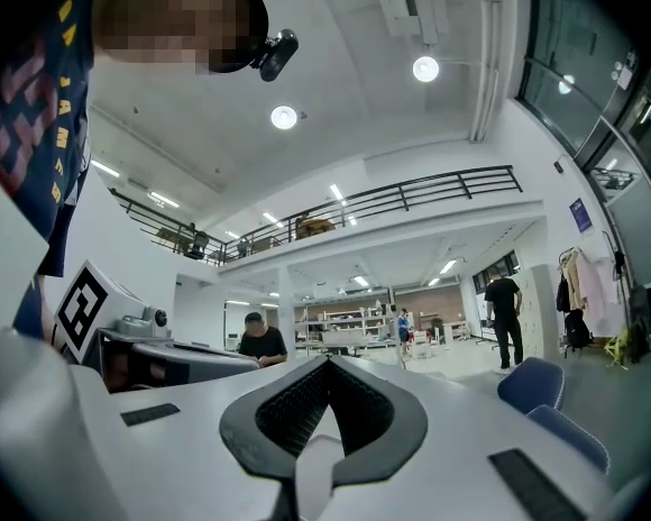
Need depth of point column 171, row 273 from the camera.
2237 mm
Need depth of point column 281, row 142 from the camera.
3978 mm
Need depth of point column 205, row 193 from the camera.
5248 mm
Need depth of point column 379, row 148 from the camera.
3597 mm
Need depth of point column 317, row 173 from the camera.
4380 mm
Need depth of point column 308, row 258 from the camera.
3344 mm
